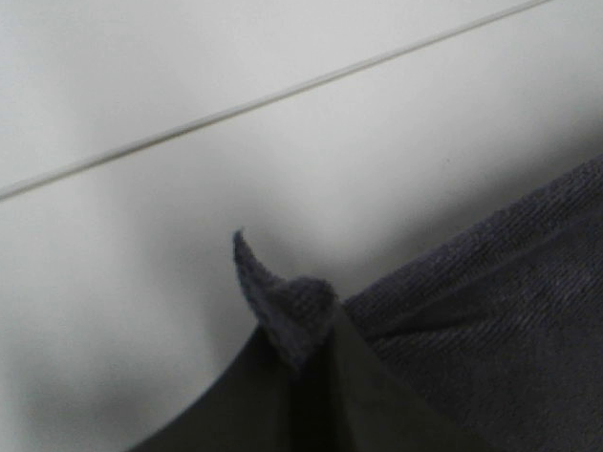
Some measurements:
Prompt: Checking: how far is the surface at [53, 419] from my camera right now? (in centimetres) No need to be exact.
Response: Its depth is about 17 centimetres.

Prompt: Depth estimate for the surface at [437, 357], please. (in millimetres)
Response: Approximately 195 millimetres.

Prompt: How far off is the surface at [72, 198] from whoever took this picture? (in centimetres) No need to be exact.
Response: Roughly 19 centimetres.

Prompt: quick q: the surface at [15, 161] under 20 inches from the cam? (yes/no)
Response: Yes

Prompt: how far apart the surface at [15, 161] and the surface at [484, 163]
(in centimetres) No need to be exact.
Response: About 21 centimetres, straight-line.

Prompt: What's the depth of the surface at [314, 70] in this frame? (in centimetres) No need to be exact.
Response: Around 23 centimetres.

